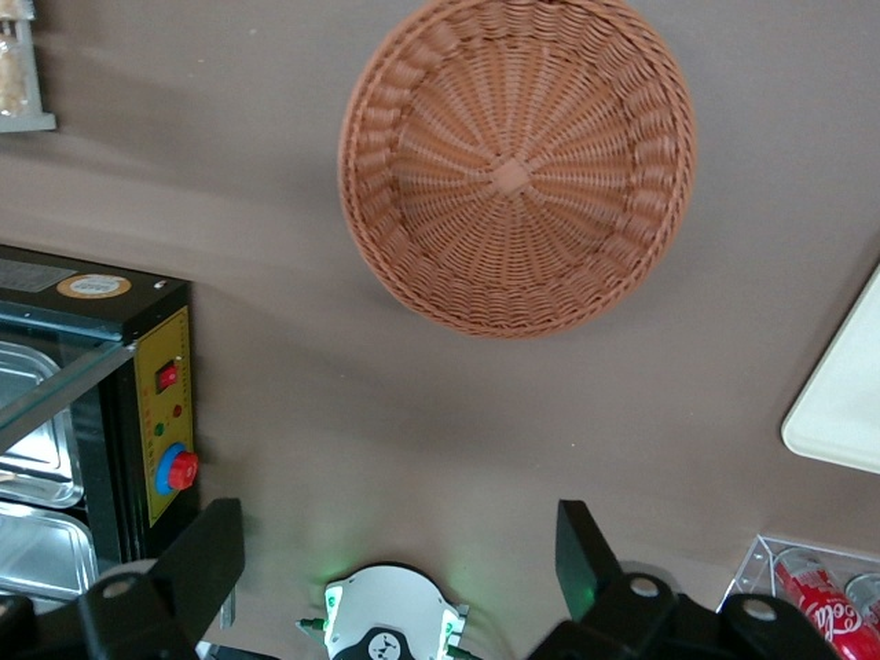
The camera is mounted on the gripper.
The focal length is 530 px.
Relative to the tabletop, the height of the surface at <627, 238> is 3 centimeters.
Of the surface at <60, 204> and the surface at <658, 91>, the surface at <60, 204> is lower.
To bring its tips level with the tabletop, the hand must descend 39 centimeters.
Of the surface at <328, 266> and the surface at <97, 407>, the surface at <328, 266> is lower.
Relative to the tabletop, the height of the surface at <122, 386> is 13 centimeters.
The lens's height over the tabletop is 52 centimeters.
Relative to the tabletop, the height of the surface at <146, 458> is 11 centimeters.
